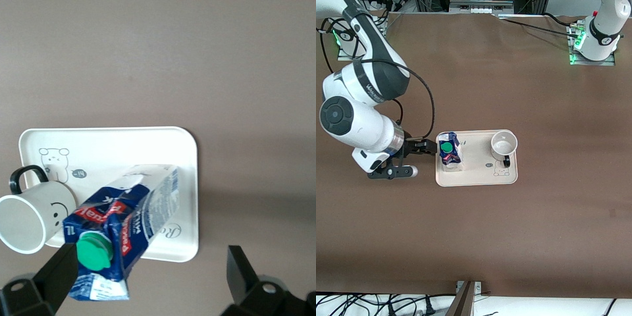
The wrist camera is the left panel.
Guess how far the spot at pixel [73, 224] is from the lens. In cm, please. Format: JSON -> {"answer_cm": 23.0}
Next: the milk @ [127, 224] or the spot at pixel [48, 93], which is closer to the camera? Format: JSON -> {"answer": "milk @ [127, 224]"}
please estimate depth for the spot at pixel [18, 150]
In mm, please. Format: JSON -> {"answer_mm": 467}
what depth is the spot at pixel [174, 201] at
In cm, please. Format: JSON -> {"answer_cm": 37.4}
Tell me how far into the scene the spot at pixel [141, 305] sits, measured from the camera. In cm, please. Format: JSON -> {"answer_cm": 47.0}
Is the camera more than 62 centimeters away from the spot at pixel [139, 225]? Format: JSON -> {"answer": false}
